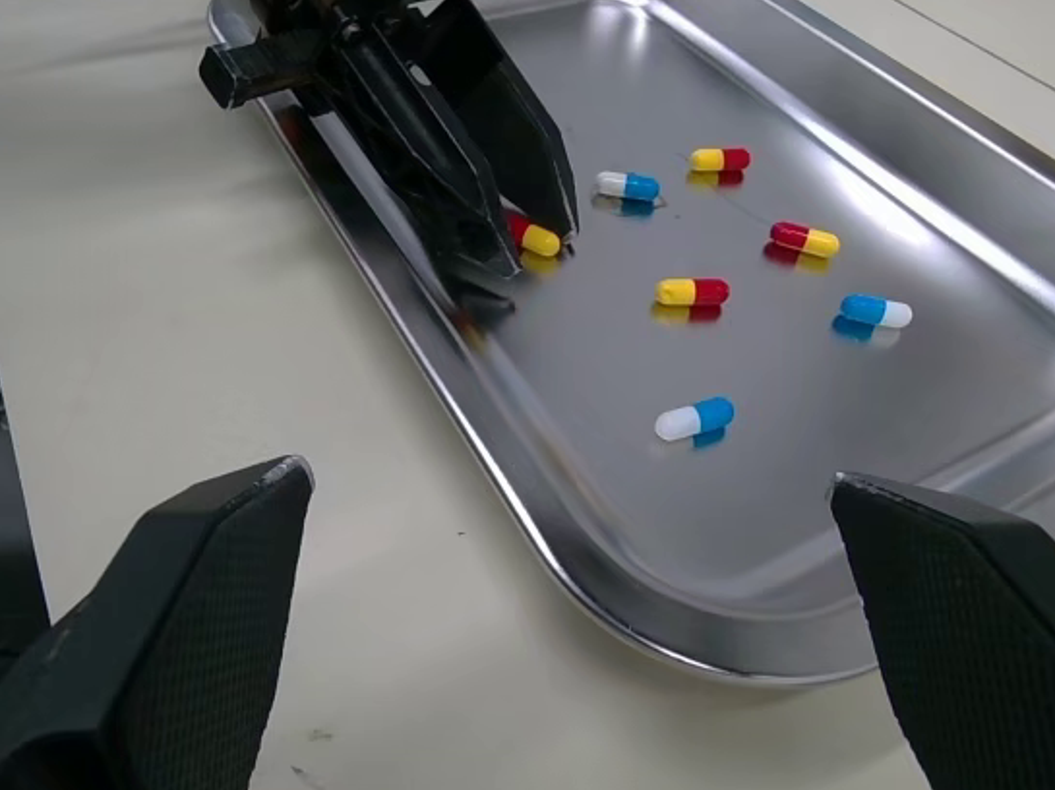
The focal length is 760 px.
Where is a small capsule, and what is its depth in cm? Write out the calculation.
Position in the image: (705, 417)
Endpoints: (654, 429), (733, 409)
Size in pixels = √((733 − 654)² + (429 − 409)²) = 81 px
Actual size ≈ 2.0 cm
Depth = focal length × actual size ÷ size in pixels = 760 × 2.0 ÷ 81 = 18.8 cm
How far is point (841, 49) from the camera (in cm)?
26.6
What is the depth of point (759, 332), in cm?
20.9
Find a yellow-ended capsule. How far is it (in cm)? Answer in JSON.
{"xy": [711, 159], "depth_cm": 24.8}
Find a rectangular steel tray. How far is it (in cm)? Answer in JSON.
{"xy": [701, 552], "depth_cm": 16.4}
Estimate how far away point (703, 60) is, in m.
0.299
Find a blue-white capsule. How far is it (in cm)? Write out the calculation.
Position in the image: (870, 310)
Endpoints: (843, 305), (911, 318)
Size in pixels = √((911 − 843)² + (318 − 305)²) = 69 px
Actual size ≈ 2.0 cm
Depth = focal length × actual size ÷ size in pixels = 760 × 2.0 ÷ 69 = 22.0 cm
